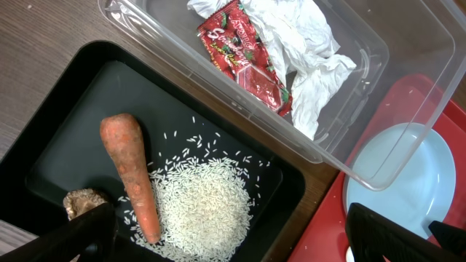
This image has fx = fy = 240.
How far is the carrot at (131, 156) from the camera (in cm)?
26.0
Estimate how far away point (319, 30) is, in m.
0.279
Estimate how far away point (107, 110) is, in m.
0.251
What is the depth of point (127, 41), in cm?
25.0
